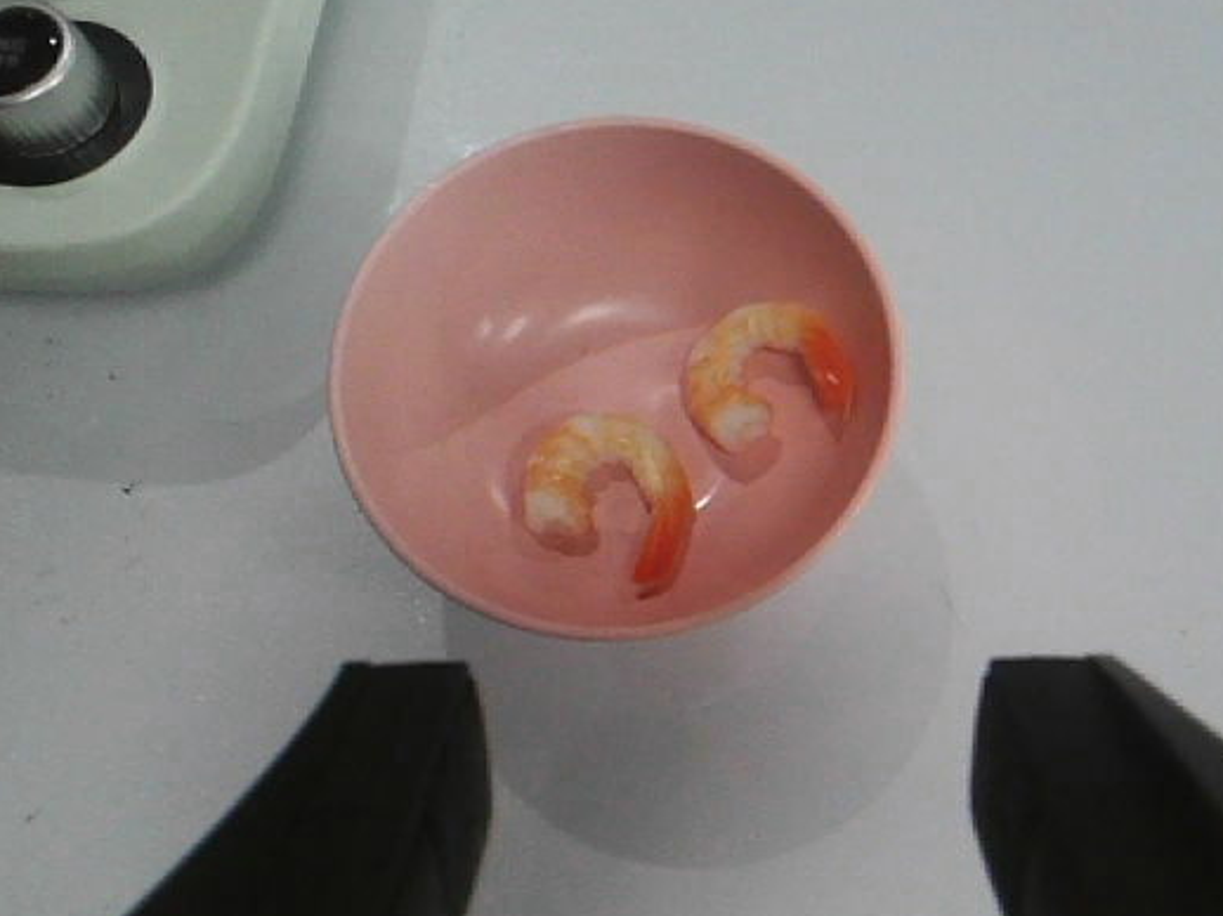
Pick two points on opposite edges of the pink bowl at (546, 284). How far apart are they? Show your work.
True size ≈ 13.4 cm
Opposite edges: (420, 573), (809, 184)
Size in pixels = √((809 − 420)² + (573 − 184)²) = 550 px
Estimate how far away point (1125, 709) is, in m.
0.103
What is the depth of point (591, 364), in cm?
33.0
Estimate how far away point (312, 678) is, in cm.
30.8
